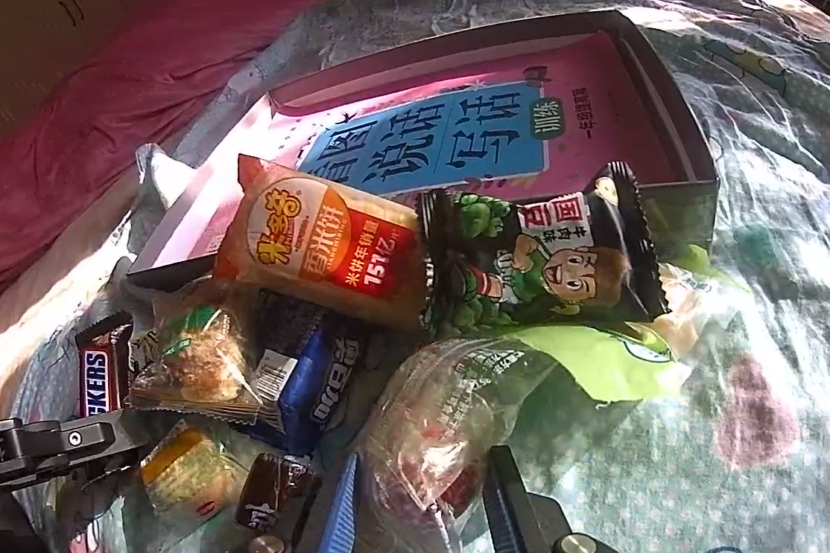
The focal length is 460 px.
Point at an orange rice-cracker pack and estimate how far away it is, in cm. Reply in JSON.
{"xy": [331, 245], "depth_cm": 14.7}
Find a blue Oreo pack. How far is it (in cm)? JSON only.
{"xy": [311, 349], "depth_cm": 16.4}
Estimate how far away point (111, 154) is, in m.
0.517
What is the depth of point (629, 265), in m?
0.119
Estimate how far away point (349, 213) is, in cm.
14.4
